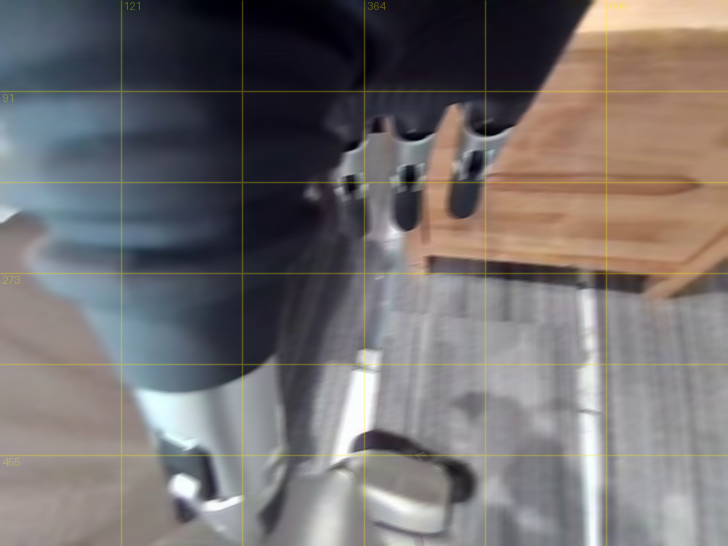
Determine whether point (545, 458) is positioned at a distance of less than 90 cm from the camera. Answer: Yep.
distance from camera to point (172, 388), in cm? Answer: 8.0 cm or so.
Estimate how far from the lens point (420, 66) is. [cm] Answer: Looks like 7.5 cm.
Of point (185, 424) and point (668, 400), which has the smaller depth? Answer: Point (185, 424) is the nearer one.
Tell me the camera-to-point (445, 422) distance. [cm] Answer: I'd estimate 65.9 cm.
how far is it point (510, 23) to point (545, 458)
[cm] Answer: Around 70.6 cm, point to point.
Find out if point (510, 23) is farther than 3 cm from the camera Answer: Yep.
